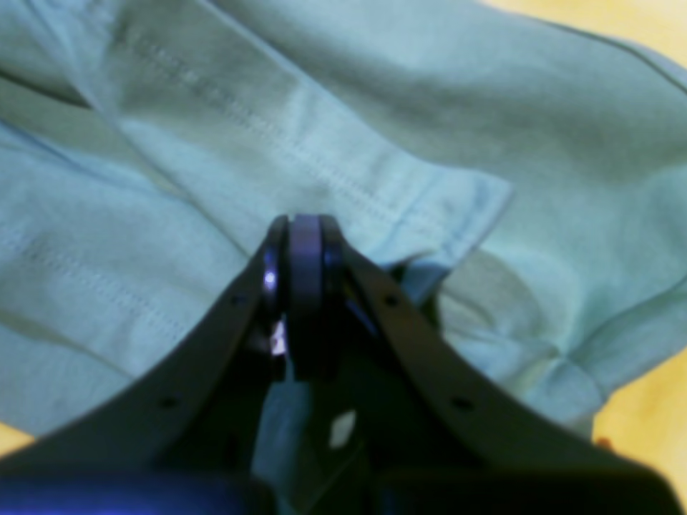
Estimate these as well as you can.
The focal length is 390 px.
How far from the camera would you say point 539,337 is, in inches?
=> 5.1 inches
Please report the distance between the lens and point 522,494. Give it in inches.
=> 1.6 inches
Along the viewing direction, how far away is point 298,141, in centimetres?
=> 12.1 centimetres
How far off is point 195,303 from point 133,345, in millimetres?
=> 23 millimetres
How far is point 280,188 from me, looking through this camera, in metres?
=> 0.122 metres
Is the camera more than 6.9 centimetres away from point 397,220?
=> yes
